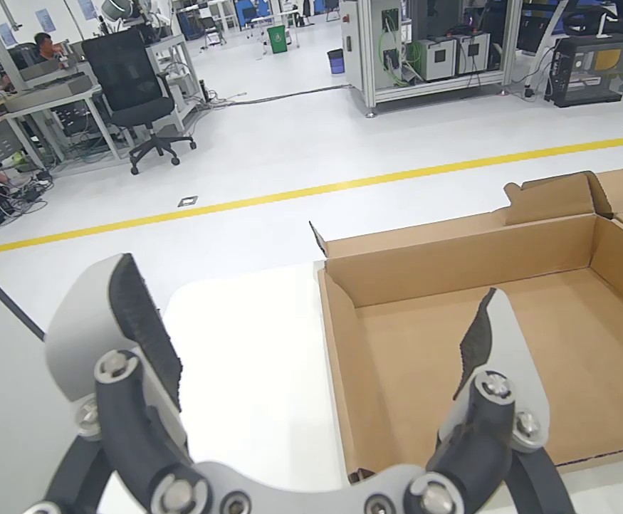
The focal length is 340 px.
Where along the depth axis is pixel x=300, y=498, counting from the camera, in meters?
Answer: 0.06 m
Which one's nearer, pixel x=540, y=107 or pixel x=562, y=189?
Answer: pixel x=562, y=189
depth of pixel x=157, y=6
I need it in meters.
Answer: 3.73 m
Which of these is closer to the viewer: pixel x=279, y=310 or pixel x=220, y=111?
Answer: pixel x=279, y=310
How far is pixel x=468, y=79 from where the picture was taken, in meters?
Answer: 2.84 m
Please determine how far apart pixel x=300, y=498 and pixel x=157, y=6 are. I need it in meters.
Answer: 4.95 m
